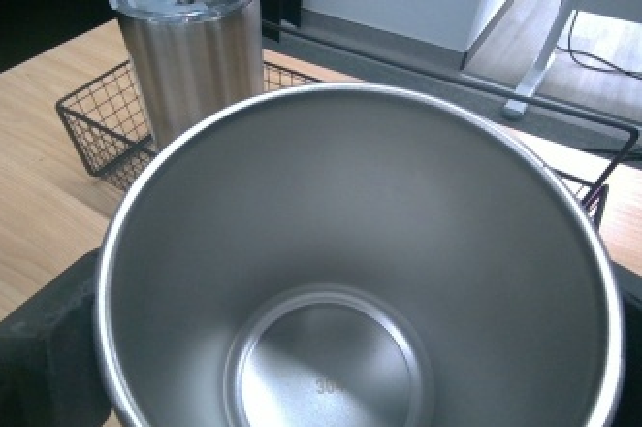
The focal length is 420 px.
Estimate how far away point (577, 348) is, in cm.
6.8
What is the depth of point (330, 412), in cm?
10.1
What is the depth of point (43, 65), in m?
0.521
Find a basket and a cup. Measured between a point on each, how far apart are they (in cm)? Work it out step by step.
Basket: at (97, 125), depth ≈ 30.0 cm
Cup: at (355, 292), depth ≈ 11.6 cm
Difference in the image plane ≈ 18.5 cm
Depth difference = 30.0 − 11.6 = 18.4 cm
Distance = √(difference in the image plane² + depth difference²) = √(18.5² + 18.4²) = 26.1 cm
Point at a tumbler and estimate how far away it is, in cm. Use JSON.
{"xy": [189, 59], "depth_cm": 24.6}
